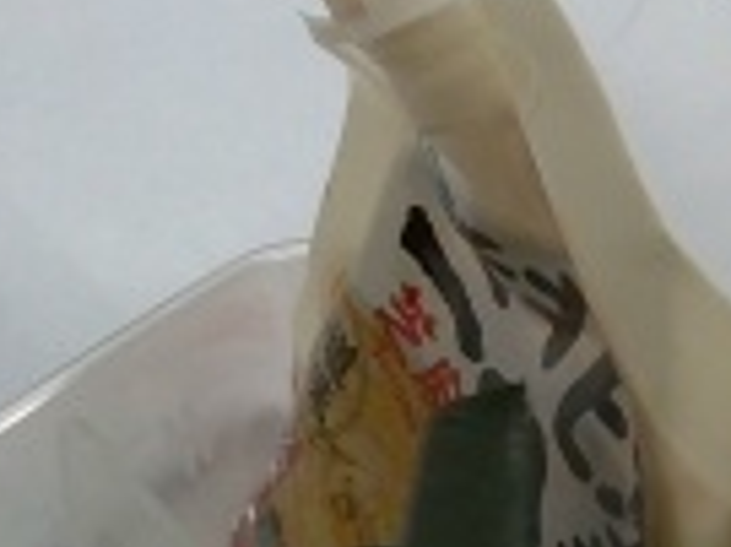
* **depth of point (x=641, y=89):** 0.285 m
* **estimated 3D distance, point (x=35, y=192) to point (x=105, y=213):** 0.014 m
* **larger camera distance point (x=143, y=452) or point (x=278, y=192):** point (x=278, y=192)
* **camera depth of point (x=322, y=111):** 0.265 m
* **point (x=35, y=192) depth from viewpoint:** 0.245 m
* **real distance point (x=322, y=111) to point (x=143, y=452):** 0.088 m
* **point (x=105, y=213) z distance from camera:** 0.245 m
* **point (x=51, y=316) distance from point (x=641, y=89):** 0.146 m
